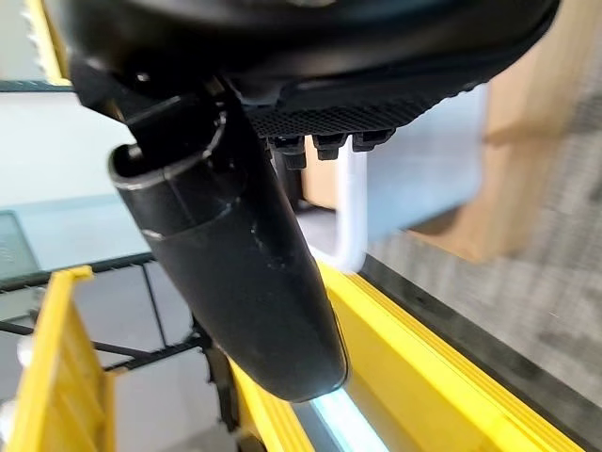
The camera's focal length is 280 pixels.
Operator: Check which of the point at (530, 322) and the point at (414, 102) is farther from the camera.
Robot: the point at (530, 322)
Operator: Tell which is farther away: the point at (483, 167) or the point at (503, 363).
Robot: the point at (503, 363)
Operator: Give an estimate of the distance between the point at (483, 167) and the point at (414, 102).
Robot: 57.0 centimetres
